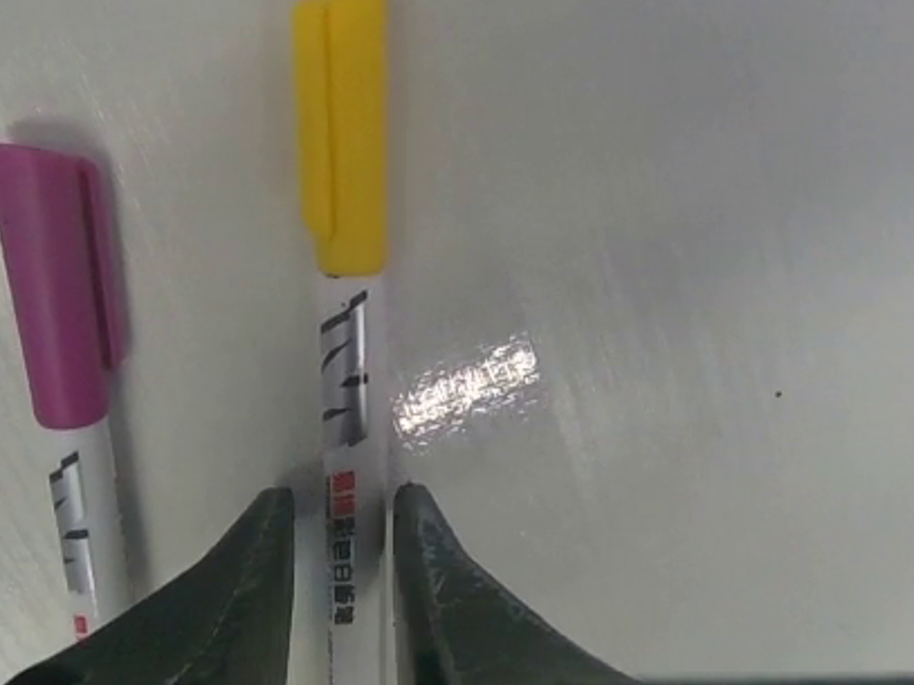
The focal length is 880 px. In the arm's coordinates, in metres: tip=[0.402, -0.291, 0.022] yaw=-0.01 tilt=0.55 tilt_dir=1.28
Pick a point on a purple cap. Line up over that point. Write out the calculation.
Purple cap: at (55, 225)
Where the gripper would land: (344, 502)
Error right in the picture ~ -0.040 m
Error up in the picture ~ 0.050 m
Picture right, in the arm's axes = (cos(yaw), sin(yaw)) = (cos(-0.01), sin(-0.01)) = (1.000, -0.010)
Picture up, in the arm's axes = (-sin(yaw), cos(yaw)) = (0.010, 1.000)
Move = error right * picture right + error up * picture up = -0.040 * (1.000, -0.010) + 0.050 * (0.010, 1.000) = (-0.040, 0.050) m
New position = tip + move = (0.402, -0.291) + (-0.040, 0.050) = (0.362, -0.241) m
Distance to move = sqrt((-0.040)**2 + 0.050**2) = 0.064 m
Lined up before the move (within 0.02 m)? 0.064 >= 0.02, so no
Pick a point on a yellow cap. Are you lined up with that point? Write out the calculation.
Yellow cap: at (340, 21)
Where the gripper would land: (344, 502)
Error right in the picture ~ 0.000 m
Error up in the picture ~ 0.076 m
Picture right, in the arm's axes = (cos(yaw), sin(yaw)) = (cos(-0.01), sin(-0.01)) = (1.000, -0.010)
Picture up, in the arm's axes = (-sin(yaw), cos(yaw)) = (0.010, 1.000)
Move = error right * picture right + error up * picture up = 0.000 * (1.000, -0.010) + 0.076 * (0.010, 1.000) = (0.001, 0.076) m
New position = tip + move = (0.402, -0.291) + (0.001, 0.076) = (0.403, -0.215) m
Distance to move = sqrt(0.001**2 + 0.076**2) = 0.076 m
Lined up (within 0.02 m)? 0.076 >= 0.02, so no
